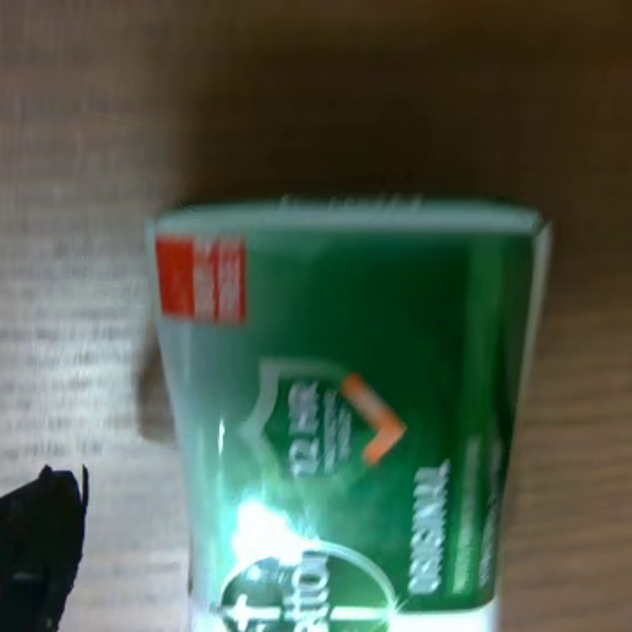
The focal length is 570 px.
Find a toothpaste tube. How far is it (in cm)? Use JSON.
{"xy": [346, 308], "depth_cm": 7.4}
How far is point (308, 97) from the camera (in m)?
0.093
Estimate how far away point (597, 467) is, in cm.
11.8
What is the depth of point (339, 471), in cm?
8.0
